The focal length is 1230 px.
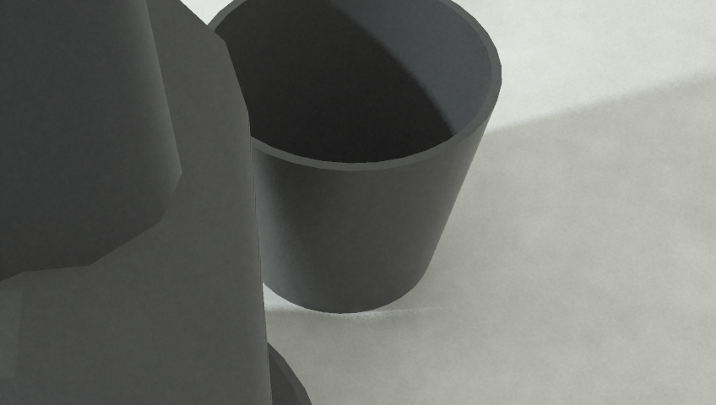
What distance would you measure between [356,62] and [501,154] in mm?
75

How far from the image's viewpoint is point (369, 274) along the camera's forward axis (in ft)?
1.261

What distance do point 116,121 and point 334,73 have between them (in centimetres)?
21.7

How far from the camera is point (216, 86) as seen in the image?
0.917 ft

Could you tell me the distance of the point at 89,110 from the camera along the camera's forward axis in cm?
19.8

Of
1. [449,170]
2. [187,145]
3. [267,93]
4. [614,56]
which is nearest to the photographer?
[187,145]

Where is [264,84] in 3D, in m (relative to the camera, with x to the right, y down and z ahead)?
(-0.031, -0.039, 0.408)

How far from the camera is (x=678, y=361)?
0.396 meters

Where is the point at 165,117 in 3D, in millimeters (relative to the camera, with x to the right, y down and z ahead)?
(-36, -16, 231)

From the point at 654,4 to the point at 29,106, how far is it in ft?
1.281

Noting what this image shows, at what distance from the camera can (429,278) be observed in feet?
1.363

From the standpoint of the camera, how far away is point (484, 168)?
453mm

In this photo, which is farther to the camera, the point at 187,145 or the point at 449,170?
the point at 449,170

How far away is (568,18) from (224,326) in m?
0.325

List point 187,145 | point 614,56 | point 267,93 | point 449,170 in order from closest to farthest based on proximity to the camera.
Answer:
point 187,145, point 449,170, point 267,93, point 614,56

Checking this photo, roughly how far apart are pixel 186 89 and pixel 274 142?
158mm

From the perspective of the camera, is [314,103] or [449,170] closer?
[449,170]

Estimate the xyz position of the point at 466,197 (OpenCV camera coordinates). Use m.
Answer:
(0.039, -0.002, 0.442)

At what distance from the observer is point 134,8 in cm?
20.8

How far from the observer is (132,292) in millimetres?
214

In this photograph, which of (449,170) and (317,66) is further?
(317,66)

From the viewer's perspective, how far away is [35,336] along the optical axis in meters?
0.198

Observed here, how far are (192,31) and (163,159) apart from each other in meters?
0.061
